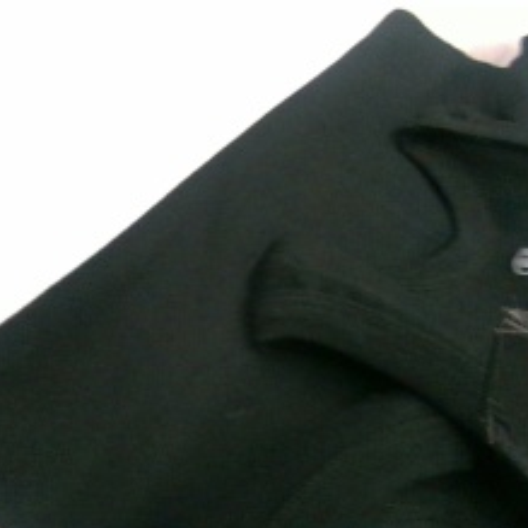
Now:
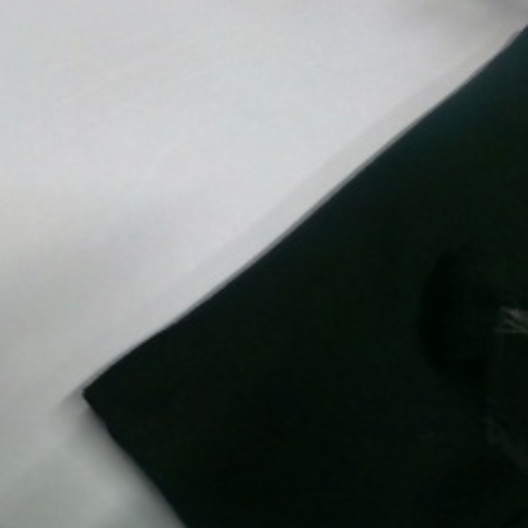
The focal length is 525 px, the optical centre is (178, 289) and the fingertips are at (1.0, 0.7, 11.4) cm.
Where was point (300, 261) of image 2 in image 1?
[128, 258]
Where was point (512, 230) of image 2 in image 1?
[345, 211]
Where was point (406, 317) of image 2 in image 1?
[228, 302]
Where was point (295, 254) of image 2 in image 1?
[123, 252]
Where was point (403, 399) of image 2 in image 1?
[218, 380]
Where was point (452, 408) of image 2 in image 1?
[264, 385]
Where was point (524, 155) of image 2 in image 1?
[367, 139]
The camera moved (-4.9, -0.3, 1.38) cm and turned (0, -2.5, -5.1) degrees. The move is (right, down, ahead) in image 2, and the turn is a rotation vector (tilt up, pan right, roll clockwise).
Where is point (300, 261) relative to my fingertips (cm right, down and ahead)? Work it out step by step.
In image 1: (128, 258)
Lens distortion: small
With the camera's turn undone = (128, 258) rotated by (0, 2.5, 5.1) degrees = (154, 255)
Parallax in x = 154 − 300 = -146 px
Pixels from centre = 154 − 178 = -24 px
Depth = (focal length × move right − pixels from centre × move ahead) ÷ parallax = (525 × (-4.9) − (-24) × 1.38) ÷ (-146) = (-2572.5 − (-33.12)) ÷ (-146) = -2539.38 ÷ (-146) = 17.4 cm
Right of the camera = (x − centre x) × depth ÷ focal length = (300 − 178) × 17.4 ÷ 525 = 4.0 cm
Down from the camera = (y − centre y) × depth ÷ focal length = (261 − 289) × 17.4 ÷ 525 = -0.9 cm
Offset = (right, down, depth) − fingertips = (4.0, -0.9, 17.4) − (1.0, 0.7, 11.4) = (3.0, -1.6, 6.0) cm
Would the fingertips close on that exact spot? no
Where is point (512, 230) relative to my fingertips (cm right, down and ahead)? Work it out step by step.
In image 1: (345, 211)
Lens distortion: small
With the camera's turn undone = (345, 211) rotated by (0, 2.5, 5.1) degrees = (377, 226)
Parallax in x = 377 − 512 = -135 px
Pixels from centre = 377 − 178 = 199 px
Depth = (focal length × move right − pixels from centre × move ahead) ÷ parallax = (525 × (-4.9) − 199 × 1.38) ÷ (-135) = (-2572.5 − 274.62) ÷ (-135) = -2847.12 ÷ (-135) = 21.1 cm
Right of the camera = (x − centre x) × depth ÷ focal length = (512 − 178) × 21.1 ÷ 525 = 13.4 cm
Down from the camera = (y − centre y) × depth ÷ focal length = (230 − 289) × 21.1 ÷ 525 = -2.4 cm
Offset = (right, down, depth) − fingertips = (13.4, -2.4, 21.1) − (1.0, 0.7, 11.4) = (12.4, -3.1, 9.7) cm
Would the fingertips close on that exact spot? no
